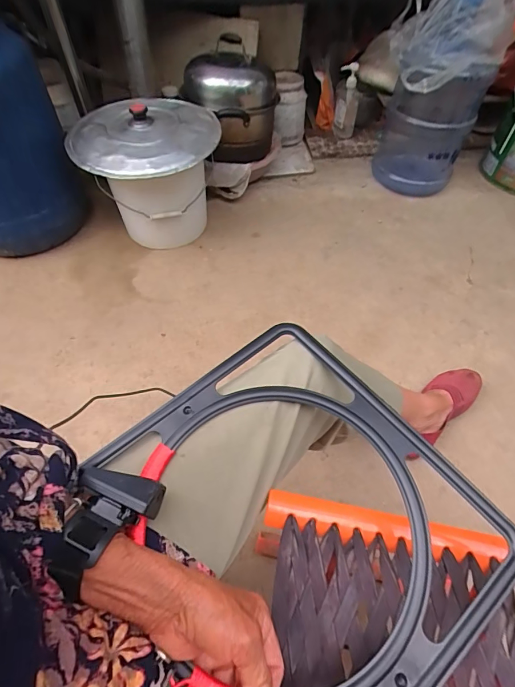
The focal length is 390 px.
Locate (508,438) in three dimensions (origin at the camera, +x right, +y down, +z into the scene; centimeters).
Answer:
(50.3, 18.9, 77.9)

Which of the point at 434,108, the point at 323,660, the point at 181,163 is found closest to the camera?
the point at 323,660

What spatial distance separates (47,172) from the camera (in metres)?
0.937

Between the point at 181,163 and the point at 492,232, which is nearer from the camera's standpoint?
the point at 181,163

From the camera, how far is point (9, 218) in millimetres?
956

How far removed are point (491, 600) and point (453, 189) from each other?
4.047 ft

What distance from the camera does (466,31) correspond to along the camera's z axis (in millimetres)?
877

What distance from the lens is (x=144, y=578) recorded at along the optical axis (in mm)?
288

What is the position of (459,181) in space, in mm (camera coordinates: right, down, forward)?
(661, -529, 1269)

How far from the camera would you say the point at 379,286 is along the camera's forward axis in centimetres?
100.1

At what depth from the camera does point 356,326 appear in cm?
91.9

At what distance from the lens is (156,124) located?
91.1 centimetres

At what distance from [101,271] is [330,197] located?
0.706 meters

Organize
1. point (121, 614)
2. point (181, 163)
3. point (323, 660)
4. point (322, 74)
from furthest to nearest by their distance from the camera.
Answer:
point (322, 74)
point (181, 163)
point (323, 660)
point (121, 614)

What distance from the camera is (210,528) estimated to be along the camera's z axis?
0.375 meters

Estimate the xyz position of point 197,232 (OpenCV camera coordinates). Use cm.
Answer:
(-16.5, -30.5, 107.1)

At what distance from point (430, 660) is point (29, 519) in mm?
321

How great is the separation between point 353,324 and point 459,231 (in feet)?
1.696

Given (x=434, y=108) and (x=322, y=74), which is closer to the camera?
(x=434, y=108)

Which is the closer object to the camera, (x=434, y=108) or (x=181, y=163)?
(x=181, y=163)

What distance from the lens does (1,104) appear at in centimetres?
72.7

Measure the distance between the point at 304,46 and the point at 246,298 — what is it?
0.942 meters

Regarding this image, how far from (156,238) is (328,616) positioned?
959 mm
